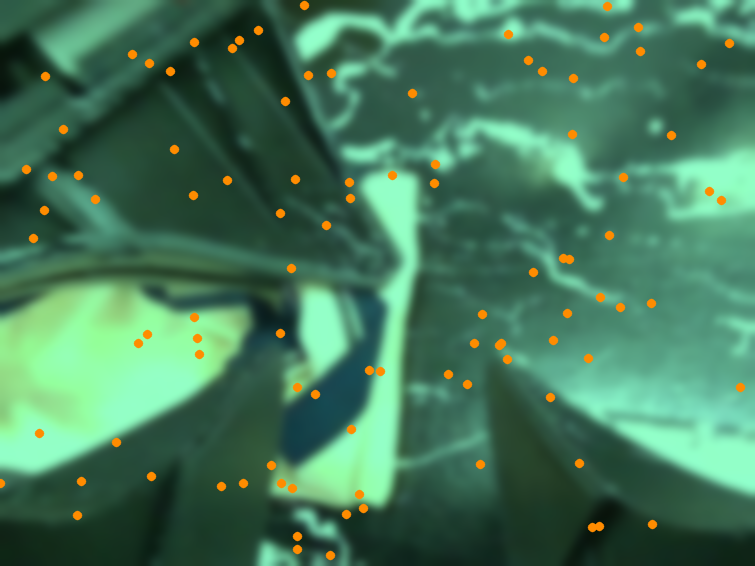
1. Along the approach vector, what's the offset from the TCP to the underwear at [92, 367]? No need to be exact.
0.04 meters.
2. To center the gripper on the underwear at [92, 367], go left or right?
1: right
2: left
2
